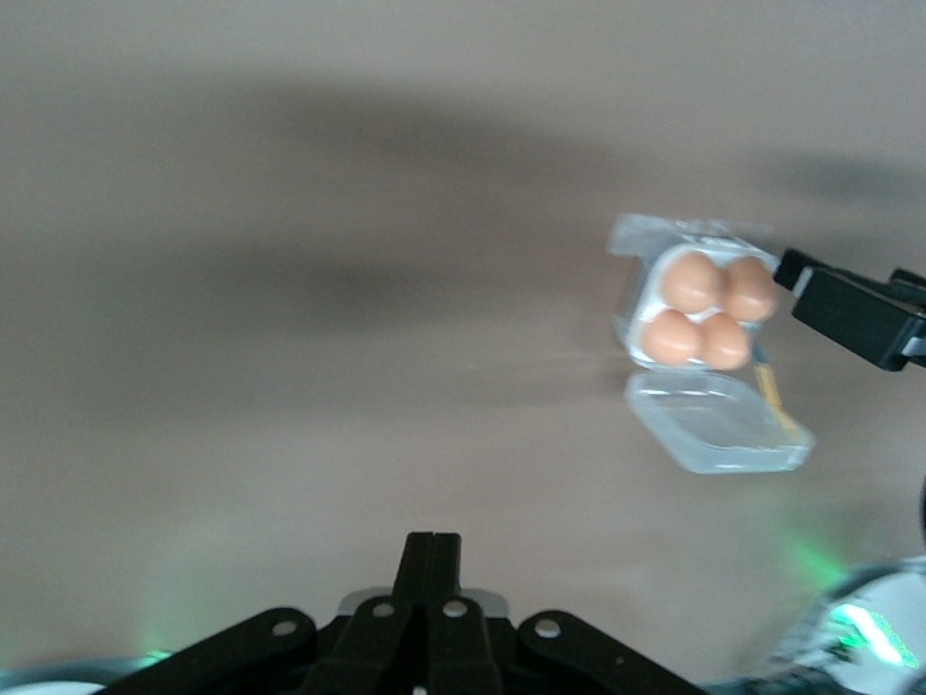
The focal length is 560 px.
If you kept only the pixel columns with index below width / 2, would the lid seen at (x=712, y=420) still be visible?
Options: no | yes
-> no
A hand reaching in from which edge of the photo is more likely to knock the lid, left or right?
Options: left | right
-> right
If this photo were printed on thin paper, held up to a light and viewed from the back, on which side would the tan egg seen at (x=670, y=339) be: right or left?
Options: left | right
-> left
